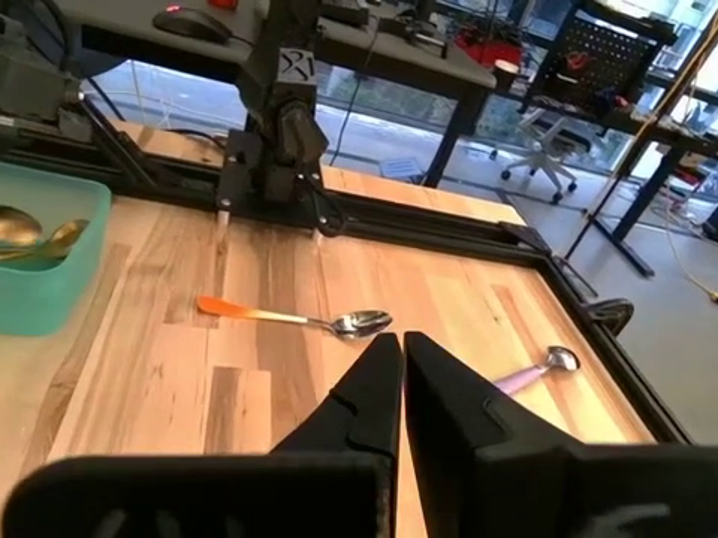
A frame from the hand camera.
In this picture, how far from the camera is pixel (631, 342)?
228.4 cm
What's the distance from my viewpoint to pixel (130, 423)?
31.4 cm
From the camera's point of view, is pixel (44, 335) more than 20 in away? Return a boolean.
False
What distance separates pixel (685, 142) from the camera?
244.4 cm
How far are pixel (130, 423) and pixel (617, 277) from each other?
299.6 cm
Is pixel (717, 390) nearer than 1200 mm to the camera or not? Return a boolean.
False
